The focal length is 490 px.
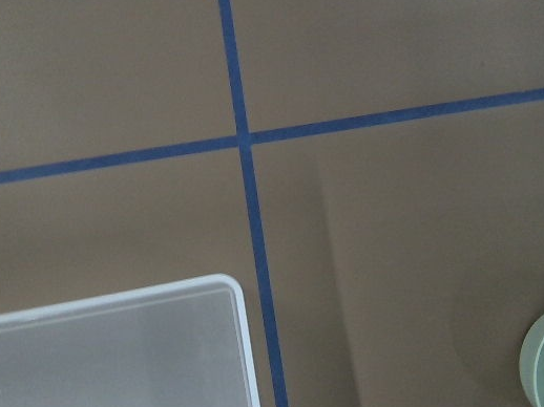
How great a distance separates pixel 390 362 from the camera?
0.387 m

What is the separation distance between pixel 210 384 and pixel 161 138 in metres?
0.201

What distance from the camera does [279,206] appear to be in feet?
1.304

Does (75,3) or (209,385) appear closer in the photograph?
(209,385)

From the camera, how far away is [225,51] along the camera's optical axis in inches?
16.03

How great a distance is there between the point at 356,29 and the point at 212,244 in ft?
0.705

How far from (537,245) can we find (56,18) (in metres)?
0.439

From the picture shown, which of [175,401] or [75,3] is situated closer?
[175,401]

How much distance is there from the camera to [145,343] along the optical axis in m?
0.387

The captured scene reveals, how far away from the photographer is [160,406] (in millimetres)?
383

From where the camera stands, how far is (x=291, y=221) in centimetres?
39.6

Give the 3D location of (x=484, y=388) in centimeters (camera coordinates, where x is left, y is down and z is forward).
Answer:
(-16.8, 14.7, 38.6)

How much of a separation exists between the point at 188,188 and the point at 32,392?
203 millimetres

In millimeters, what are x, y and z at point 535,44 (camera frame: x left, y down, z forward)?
(-220, -133, 409)

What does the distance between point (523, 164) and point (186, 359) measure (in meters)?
0.316

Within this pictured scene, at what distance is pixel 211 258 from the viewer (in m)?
0.393

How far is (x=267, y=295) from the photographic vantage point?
1.282 ft

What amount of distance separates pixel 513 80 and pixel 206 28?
25.8cm

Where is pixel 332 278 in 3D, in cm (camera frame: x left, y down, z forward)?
(-4.9, 6.0, 39.3)

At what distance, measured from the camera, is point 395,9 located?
41.1 centimetres
